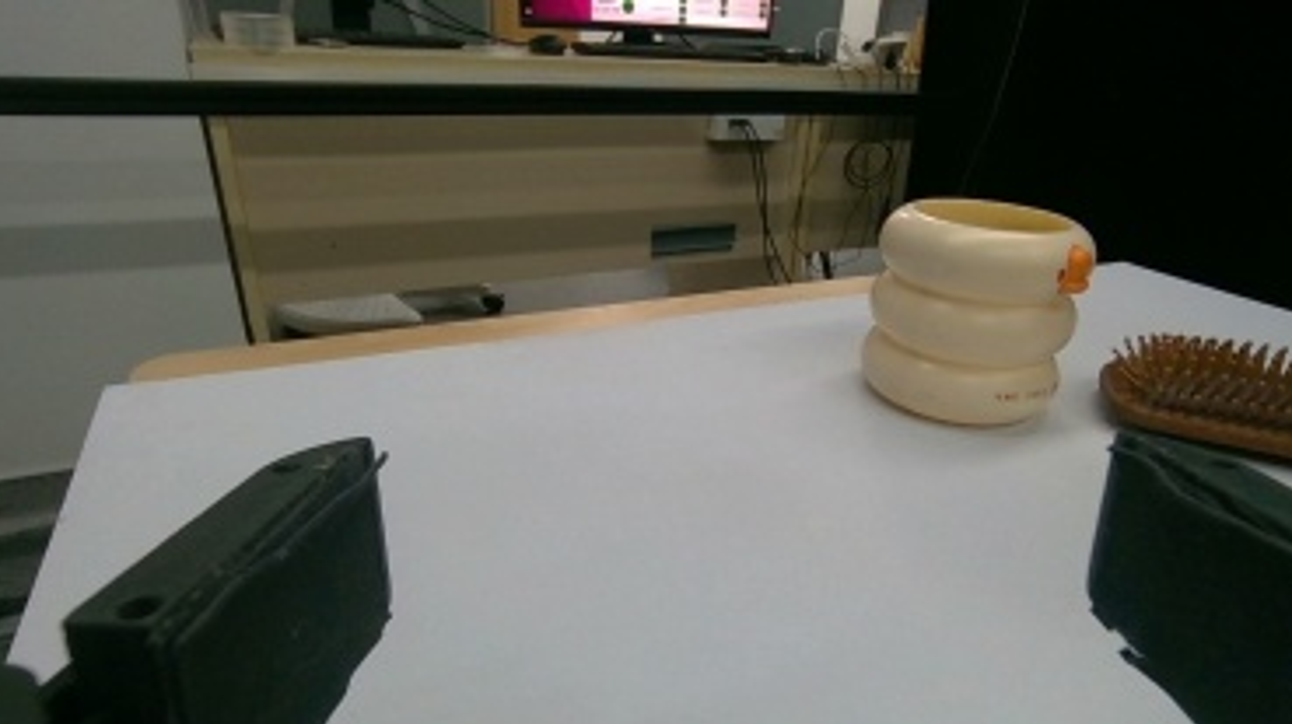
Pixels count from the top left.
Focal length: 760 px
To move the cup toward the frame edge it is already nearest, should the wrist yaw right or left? left
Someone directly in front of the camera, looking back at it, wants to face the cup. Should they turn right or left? left
